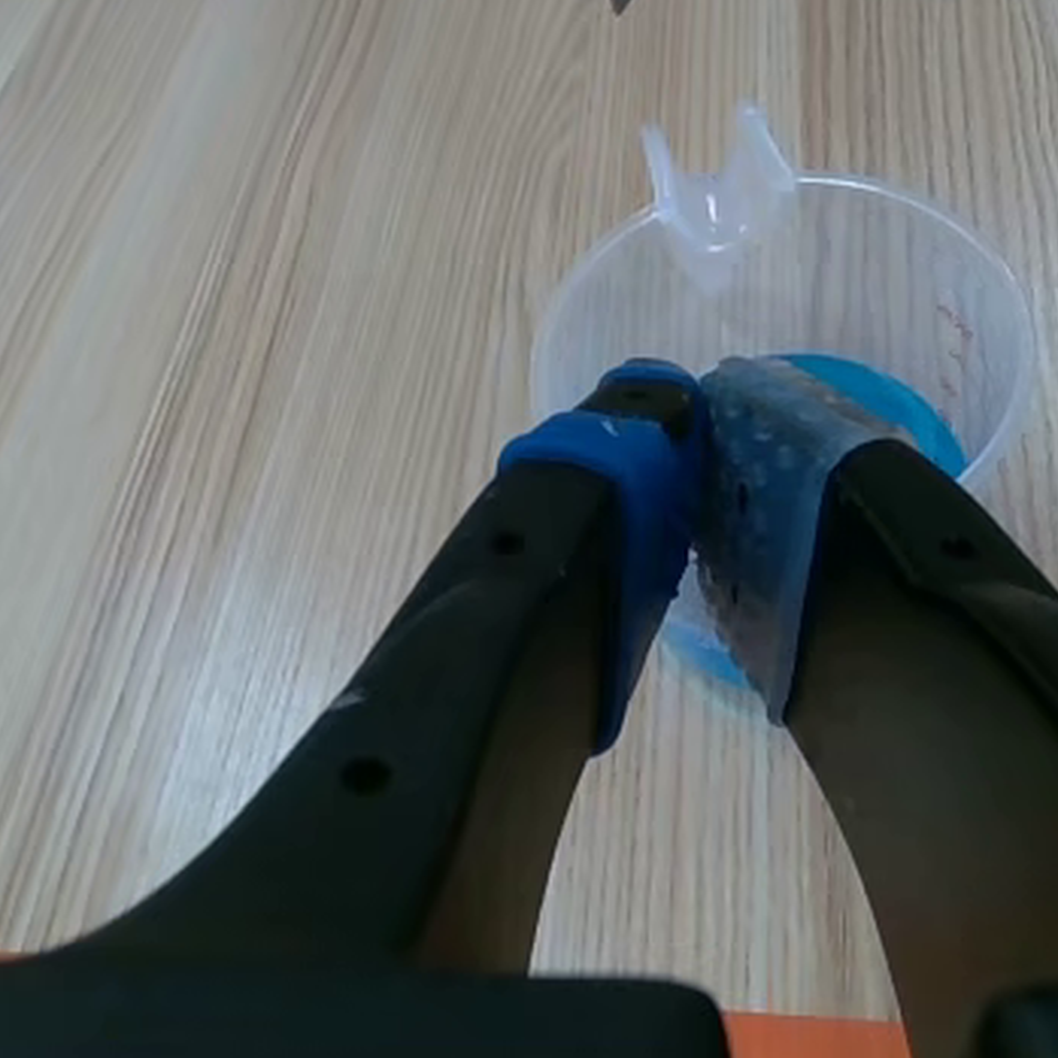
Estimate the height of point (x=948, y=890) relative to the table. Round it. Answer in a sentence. Its height is 17 centimetres.
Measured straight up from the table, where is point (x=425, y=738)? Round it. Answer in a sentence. It's 19 centimetres up.
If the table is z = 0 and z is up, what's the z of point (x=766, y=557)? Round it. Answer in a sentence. It's 16 centimetres up.
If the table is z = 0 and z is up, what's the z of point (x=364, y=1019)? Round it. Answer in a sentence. Its height is 21 centimetres.
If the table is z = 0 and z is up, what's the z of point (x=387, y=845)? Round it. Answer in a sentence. It's 20 centimetres up.
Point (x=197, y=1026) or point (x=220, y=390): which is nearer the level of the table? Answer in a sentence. It's point (x=220, y=390).
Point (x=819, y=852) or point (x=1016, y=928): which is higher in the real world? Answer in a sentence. It's point (x=1016, y=928).
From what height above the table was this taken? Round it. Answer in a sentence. The camera is at 26 centimetres.
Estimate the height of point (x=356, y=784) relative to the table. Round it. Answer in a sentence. It's 19 centimetres up.
